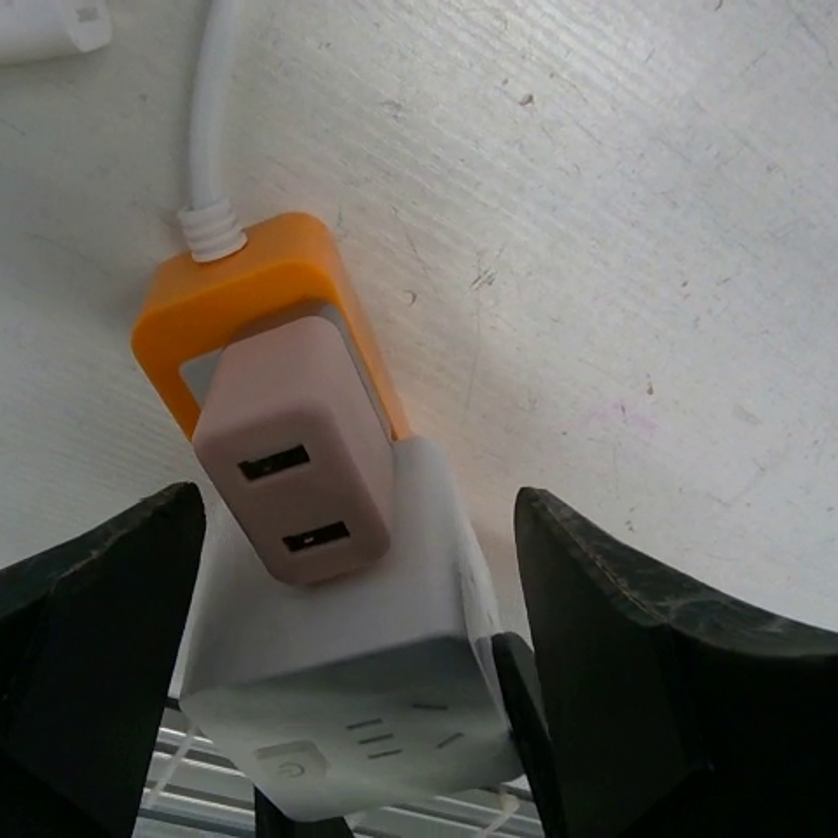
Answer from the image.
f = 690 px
Q1. To push the charger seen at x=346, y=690 toward the orange socket block seen at x=198, y=306, which side of the charger does my hand go on, right or left, from the camera's view?
A1. right

Q2. Sweeping your eyes across the image from left to right, which do you reach first, the charger or the orange socket block seen at x=198, y=306?
A2. the orange socket block

Q3. Pushing the plug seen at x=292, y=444 leftward: does that bring it nearer the image centre?
A3. no

